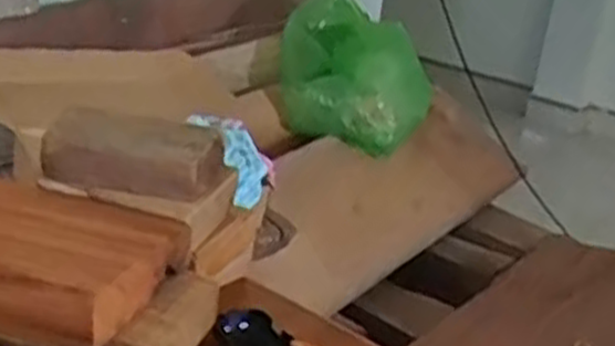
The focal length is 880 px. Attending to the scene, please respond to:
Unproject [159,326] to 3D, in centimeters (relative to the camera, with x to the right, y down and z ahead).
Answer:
(-10.3, 10.7, 60.8)

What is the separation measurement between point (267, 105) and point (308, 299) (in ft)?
1.193

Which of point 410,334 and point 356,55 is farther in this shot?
point 356,55

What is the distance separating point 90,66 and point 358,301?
1.854 ft

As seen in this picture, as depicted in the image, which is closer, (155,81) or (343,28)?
(155,81)

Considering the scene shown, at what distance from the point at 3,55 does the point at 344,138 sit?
0.582 m

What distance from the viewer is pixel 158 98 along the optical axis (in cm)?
134.8

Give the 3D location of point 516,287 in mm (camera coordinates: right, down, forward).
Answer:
(312, 172, 1316)

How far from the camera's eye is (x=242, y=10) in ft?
5.834

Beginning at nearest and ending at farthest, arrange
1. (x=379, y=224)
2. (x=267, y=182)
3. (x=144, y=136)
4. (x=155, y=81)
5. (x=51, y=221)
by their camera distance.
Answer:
(x=51, y=221) < (x=144, y=136) < (x=267, y=182) < (x=155, y=81) < (x=379, y=224)

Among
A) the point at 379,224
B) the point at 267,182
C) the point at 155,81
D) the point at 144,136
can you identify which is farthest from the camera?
the point at 379,224

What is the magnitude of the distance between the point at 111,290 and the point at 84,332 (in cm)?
3.1

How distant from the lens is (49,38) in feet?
4.427

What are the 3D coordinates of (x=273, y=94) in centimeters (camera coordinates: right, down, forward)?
(-6.2, -14.5, 162.6)

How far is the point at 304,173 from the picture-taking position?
5.141 ft

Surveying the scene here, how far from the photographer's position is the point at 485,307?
131.3 centimetres

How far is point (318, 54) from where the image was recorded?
1541mm

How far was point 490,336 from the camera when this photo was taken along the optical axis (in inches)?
51.34

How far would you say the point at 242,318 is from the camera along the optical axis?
0.749 m

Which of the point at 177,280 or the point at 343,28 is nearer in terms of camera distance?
the point at 177,280

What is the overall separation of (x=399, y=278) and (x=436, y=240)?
3.63 inches

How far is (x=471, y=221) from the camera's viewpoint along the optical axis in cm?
162.5

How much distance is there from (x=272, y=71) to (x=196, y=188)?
924 mm
